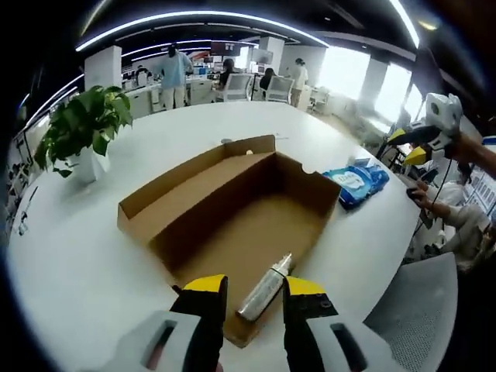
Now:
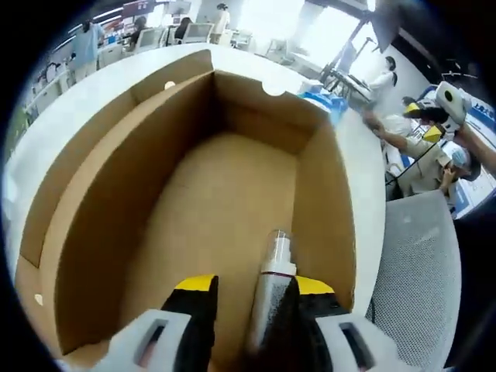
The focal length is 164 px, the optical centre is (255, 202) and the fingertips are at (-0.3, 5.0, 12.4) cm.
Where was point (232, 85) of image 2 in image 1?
[285, 163]
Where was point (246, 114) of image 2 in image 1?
[293, 182]
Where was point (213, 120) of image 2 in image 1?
[273, 182]
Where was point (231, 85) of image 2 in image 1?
[285, 163]
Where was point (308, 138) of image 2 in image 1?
[328, 204]
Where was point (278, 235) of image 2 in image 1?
[286, 255]
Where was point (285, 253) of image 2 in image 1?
[285, 264]
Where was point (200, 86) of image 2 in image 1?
[266, 161]
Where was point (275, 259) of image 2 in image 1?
[277, 265]
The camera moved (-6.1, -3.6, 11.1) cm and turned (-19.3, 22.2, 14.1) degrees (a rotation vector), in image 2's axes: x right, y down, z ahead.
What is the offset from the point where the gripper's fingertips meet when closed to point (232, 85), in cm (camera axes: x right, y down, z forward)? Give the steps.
Match in image 1: (285, 163)
Lens distortion: too large to triangulate
Estimated depth ≈ 15.5 cm
Right of the camera ≈ -2.7 cm
Down from the camera ≈ -13.7 cm
From the fingertips = (right, down, depth) − fingertips = (-2.7, -13.7, 15.5) − (-0.3, 5.0, 12.4) = (-2.4, -18.7, 3.1) cm
Is that point where the fingertips would close? no
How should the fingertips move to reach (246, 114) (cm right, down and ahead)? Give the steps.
Match in image 1: (293, 182)
Lens distortion: too large to triangulate
Estimated depth ≈ 18.8 cm
Right of the camera ≈ -1.2 cm
Down from the camera ≈ -11.3 cm
From the fingertips = (right, down, depth) − fingertips = (-1.2, -11.3, 18.8) − (-0.3, 5.0, 12.4) = (-0.9, -16.3, 6.4) cm
Is that point where the fingertips would close? no
